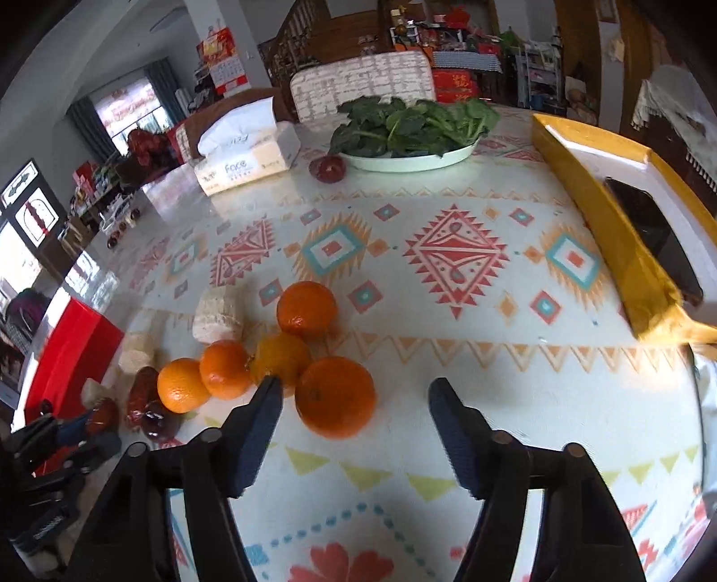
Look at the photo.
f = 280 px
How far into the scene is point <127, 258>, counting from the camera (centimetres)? 33.6 cm from the camera.
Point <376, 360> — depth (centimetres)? Approximately 14.5 cm.
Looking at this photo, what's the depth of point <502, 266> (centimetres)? I'd estimate 16.1 cm.
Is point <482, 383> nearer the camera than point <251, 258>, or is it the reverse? Point <482, 383> is closer.
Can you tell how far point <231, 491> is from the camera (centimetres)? Roughly 5.9 cm.
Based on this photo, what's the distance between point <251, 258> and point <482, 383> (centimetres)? Roughly 20.3 cm.
